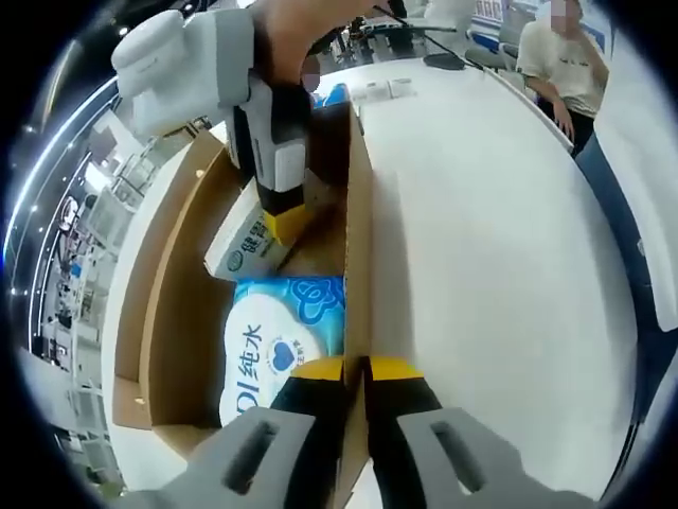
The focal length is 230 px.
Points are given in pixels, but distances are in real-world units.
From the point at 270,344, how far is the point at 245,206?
10.3 centimetres

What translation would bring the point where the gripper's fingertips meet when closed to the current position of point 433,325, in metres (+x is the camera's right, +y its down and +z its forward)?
(0.065, -0.002, 0.031)

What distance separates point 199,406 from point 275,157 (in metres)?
0.214

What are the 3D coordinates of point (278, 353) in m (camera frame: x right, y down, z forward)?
(-0.041, 0.053, 0.115)

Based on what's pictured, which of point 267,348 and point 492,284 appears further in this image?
point 492,284

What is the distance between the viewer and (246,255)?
6.65 inches

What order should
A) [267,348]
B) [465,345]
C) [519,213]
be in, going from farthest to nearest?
[519,213] > [465,345] > [267,348]

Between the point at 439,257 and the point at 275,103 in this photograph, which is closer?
the point at 275,103

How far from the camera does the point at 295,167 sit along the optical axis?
12.2 centimetres

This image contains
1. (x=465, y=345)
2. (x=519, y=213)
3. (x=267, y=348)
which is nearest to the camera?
(x=267, y=348)

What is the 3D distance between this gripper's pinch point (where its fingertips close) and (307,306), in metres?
0.033

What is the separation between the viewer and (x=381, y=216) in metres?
0.208

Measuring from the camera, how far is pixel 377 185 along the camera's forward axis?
226mm

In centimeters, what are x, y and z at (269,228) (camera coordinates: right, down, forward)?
(-6.6, -2.5, 17.3)

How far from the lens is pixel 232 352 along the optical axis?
122mm

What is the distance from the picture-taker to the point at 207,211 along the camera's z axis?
0.183 meters

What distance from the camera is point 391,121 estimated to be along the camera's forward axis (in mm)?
274

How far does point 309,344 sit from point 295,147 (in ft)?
0.357

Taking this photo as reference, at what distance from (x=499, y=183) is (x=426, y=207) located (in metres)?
0.089

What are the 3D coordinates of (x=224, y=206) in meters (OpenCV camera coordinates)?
(-0.134, -0.056, 0.205)

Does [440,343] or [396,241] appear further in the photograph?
[396,241]

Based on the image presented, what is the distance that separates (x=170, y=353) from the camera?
12.6 centimetres

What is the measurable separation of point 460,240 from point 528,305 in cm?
8.3

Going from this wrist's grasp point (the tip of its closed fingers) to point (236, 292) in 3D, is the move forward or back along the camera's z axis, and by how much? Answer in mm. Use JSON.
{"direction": "forward", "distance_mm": 29}

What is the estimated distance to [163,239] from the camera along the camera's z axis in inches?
9.56

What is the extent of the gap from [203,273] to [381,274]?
0.163m

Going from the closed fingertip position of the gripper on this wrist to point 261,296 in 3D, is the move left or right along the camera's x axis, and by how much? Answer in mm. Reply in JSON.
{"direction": "left", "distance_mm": 55}
